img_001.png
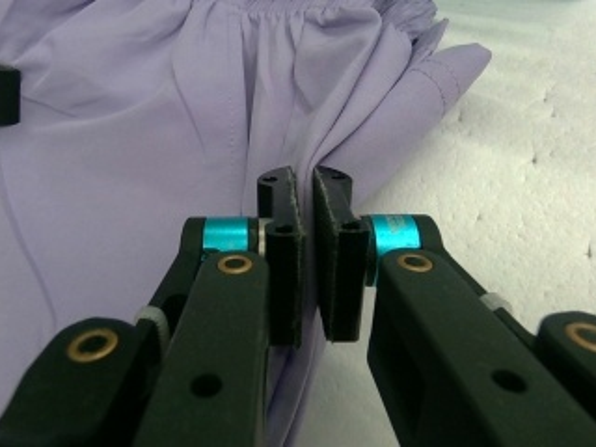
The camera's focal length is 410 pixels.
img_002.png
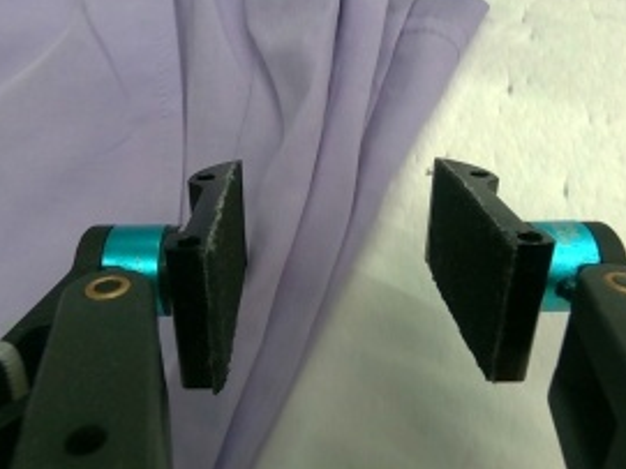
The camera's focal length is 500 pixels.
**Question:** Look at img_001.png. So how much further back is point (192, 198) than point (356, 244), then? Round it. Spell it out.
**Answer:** Five centimetres.

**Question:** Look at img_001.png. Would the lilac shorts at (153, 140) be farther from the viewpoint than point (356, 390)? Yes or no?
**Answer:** Yes.

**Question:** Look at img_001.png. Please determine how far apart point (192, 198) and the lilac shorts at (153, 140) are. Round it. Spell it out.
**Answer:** Three centimetres.

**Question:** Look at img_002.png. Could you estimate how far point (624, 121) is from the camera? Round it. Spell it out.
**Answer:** Thirteen centimetres.

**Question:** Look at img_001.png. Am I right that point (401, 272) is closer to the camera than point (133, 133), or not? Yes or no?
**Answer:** Yes.

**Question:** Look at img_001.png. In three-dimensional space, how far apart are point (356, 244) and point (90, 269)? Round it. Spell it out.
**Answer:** Nine centimetres.

